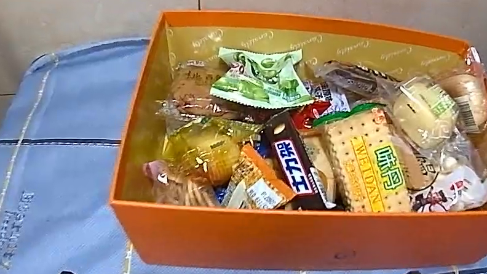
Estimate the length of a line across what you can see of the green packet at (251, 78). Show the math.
Physical span ≈ 7.4 cm
Endpoints: (219, 78), (301, 80)
Span in the image = √((301 - 219)² + (80 - 78)²) = 82 px
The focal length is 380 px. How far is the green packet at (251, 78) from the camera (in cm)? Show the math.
Depth = focal length · physical span / span in the image = 380 · 7.4 / 82 = 34.3 cm
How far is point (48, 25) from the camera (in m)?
0.431
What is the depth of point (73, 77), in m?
0.443
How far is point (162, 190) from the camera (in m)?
0.290
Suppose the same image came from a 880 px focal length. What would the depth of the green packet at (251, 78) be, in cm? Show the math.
Depth = focal length · physical span / span in the image = 880 · 7.4 / 82 = 79.4 cm
